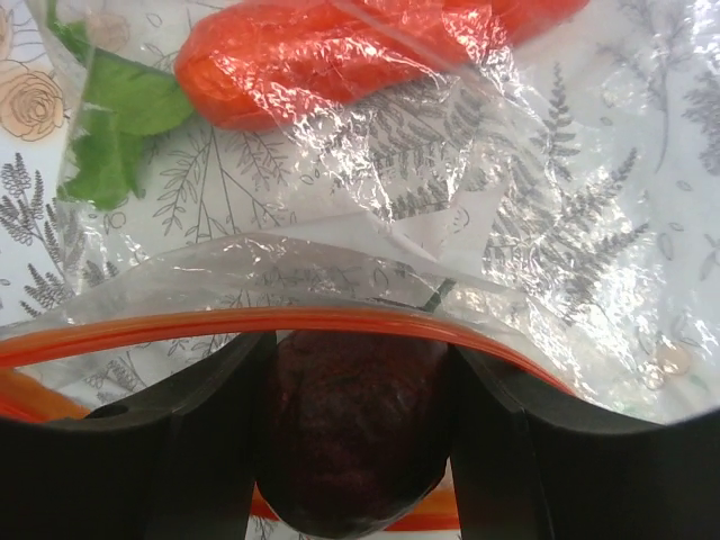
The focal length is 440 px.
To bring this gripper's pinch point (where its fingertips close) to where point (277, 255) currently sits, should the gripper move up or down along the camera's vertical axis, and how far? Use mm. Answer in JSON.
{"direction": "up", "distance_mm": 26}

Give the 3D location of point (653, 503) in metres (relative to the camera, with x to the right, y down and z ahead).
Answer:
(0.020, 0.015, 0.029)

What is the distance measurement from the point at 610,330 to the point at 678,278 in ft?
0.10

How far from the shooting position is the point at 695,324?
15.9 cm

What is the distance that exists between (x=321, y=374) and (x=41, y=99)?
158 mm

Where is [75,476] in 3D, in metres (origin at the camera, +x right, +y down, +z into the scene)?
(-0.023, 0.016, 0.035)

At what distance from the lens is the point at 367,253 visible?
0.531 feet

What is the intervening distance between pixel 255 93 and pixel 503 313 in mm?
114

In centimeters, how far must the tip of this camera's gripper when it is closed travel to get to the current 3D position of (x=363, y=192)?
5.1

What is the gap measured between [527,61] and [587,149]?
4.0 cm

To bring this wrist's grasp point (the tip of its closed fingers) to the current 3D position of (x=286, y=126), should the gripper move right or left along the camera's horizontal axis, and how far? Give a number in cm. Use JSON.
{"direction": "left", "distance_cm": 2.5}

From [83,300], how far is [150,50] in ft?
0.32

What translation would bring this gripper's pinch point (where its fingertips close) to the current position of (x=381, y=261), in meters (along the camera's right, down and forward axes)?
(0.009, -0.024, 0.012)

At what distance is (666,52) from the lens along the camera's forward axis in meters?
0.16

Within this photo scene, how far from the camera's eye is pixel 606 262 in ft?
0.53

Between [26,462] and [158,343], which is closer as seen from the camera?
[26,462]

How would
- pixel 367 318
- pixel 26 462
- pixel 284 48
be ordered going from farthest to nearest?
1. pixel 284 48
2. pixel 367 318
3. pixel 26 462

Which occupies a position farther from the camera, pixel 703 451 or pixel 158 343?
pixel 158 343

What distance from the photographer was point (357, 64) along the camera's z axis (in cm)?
15.0

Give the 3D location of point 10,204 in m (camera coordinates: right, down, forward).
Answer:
(-0.132, -0.027, 0.165)

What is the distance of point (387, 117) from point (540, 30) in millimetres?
66

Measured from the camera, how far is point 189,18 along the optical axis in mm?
168

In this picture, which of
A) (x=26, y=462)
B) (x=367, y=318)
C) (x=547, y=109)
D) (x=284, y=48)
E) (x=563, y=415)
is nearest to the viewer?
(x=26, y=462)

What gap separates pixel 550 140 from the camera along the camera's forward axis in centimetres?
16.3

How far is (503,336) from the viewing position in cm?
16.0

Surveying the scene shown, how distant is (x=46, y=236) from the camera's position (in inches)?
6.48
